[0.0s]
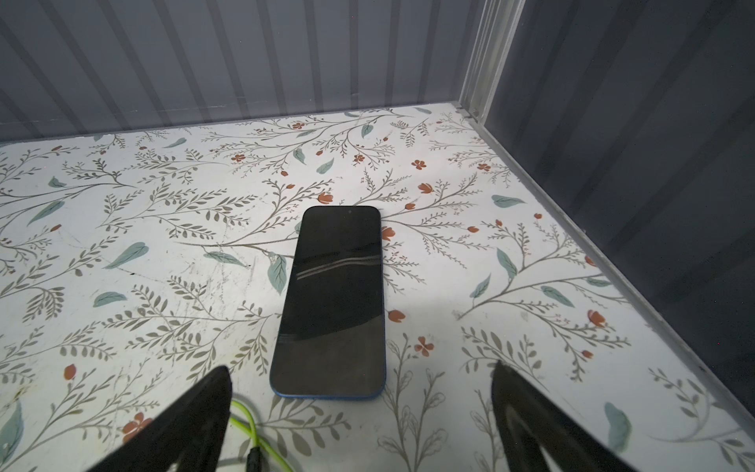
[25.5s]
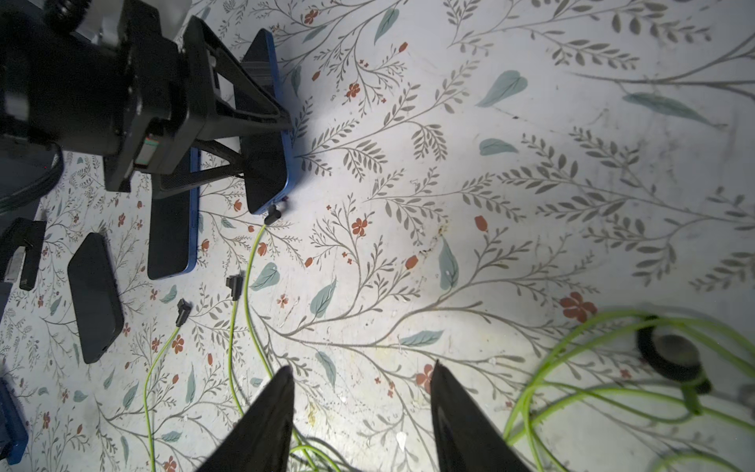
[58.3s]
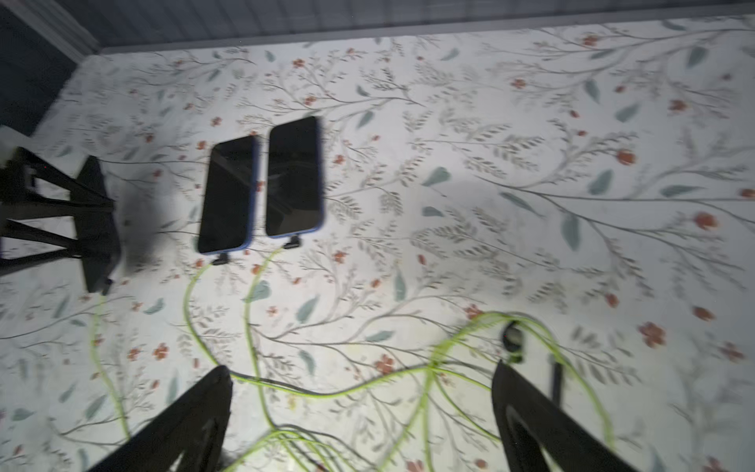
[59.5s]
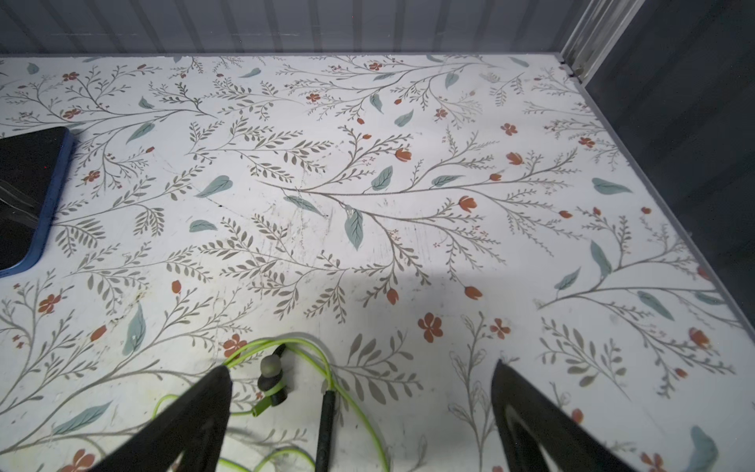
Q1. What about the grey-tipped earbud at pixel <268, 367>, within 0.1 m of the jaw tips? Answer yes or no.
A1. Yes

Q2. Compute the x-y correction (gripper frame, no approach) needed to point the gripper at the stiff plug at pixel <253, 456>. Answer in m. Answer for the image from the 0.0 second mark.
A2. Left: 0.058 m, then down: 0.070 m

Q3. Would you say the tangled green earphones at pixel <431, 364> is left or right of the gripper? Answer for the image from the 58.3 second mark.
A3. Right

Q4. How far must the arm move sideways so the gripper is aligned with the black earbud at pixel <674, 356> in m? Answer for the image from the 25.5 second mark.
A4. Right: 0.142 m

